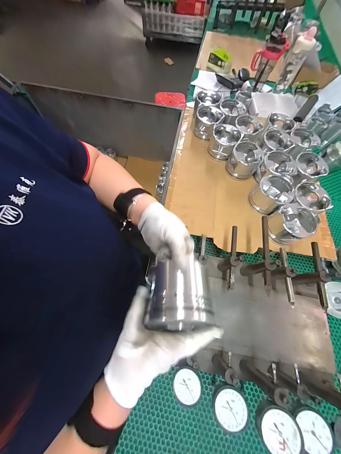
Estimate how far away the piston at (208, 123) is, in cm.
58.9
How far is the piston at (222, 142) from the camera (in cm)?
55.6
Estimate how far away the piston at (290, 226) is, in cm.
45.5
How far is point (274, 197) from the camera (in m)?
0.442
